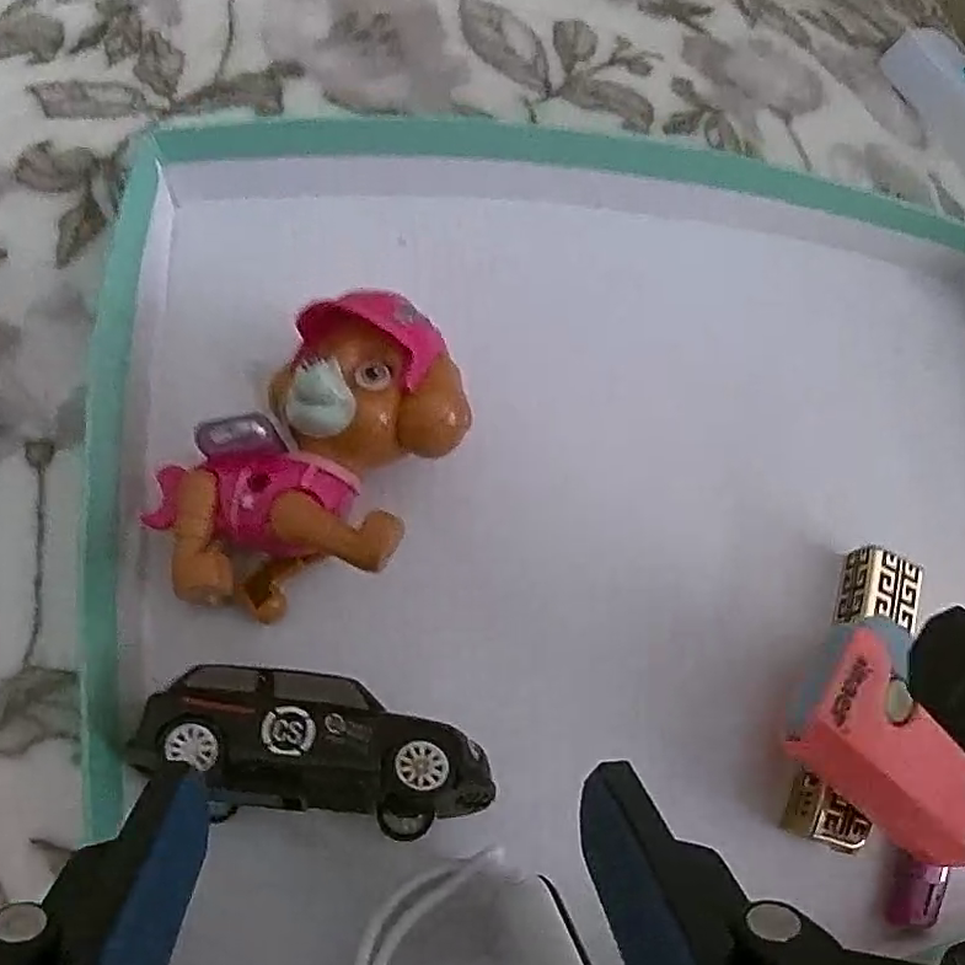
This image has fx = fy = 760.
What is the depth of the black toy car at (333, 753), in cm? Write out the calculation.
True size ~ 7.0 cm
Edges: (136, 732), (489, 771)
Size in pixels = sqrt((489 - 136)**2 + (771 - 732)**2) = 355 px
Depth = focal length * true size / size in pixels = 760 * 7.0 / 355 = 15.0 cm
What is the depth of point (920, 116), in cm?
23.6
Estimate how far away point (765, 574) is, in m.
0.18
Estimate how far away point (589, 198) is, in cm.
19.7
